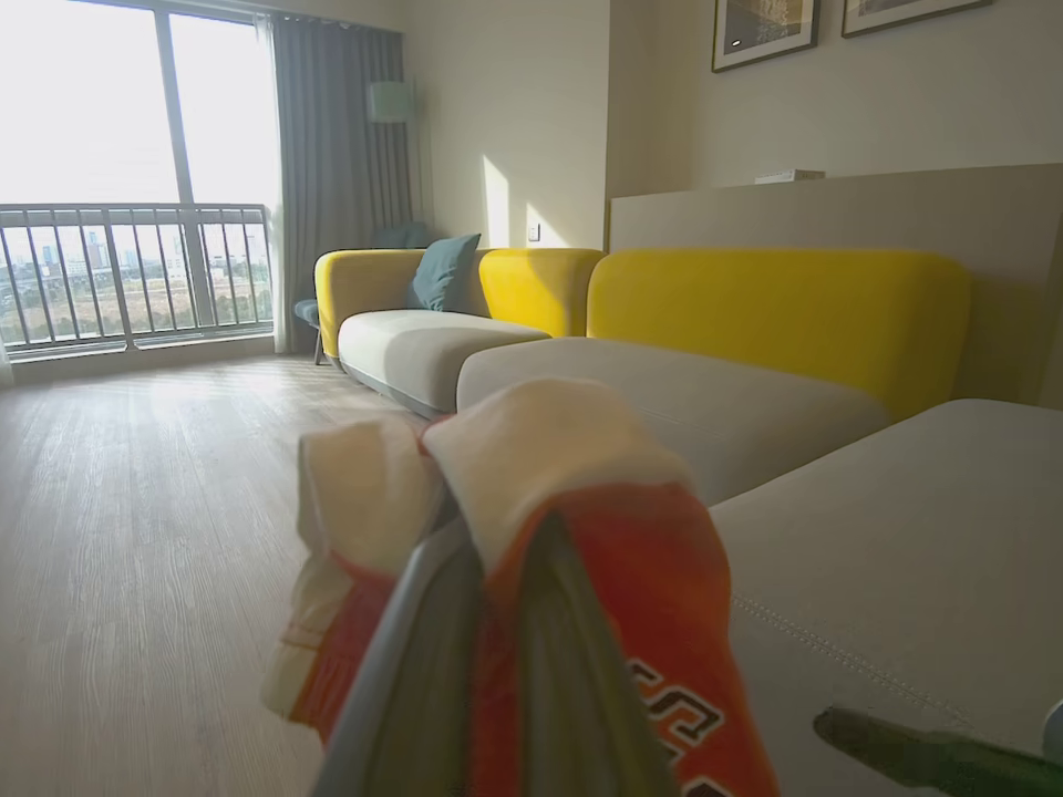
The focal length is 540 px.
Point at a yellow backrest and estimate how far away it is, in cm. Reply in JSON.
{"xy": [846, 317], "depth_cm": 130.9}
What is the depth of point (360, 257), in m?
2.771
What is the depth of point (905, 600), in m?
0.503
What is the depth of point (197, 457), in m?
1.846
